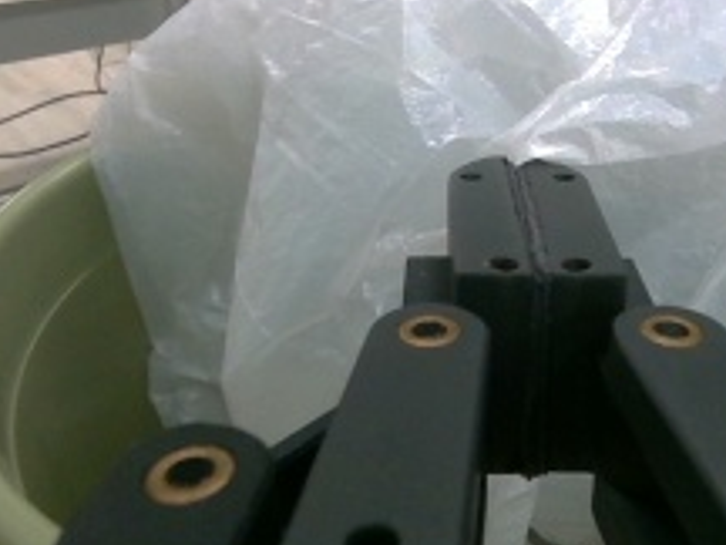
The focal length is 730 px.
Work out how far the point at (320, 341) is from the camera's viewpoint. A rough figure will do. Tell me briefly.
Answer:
The camera is 15 centimeters from the point at (320, 341).
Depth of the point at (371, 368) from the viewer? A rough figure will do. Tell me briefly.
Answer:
About 7 centimeters from the camera.
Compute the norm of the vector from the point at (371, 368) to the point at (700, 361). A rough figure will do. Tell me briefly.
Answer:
About 3 centimeters, straight-line.
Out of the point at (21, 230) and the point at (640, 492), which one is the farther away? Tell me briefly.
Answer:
I'd go with the point at (21, 230).
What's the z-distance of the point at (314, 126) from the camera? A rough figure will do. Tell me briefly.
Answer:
Somewhere near 15 centimeters.
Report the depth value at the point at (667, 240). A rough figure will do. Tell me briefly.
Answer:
Roughly 13 centimeters.
